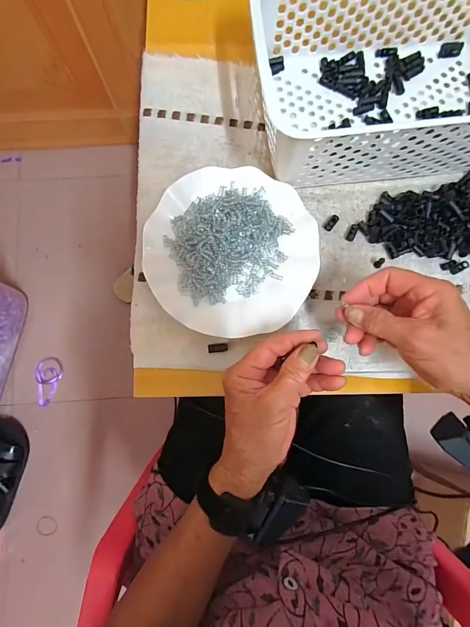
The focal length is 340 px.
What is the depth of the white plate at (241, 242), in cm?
36.6
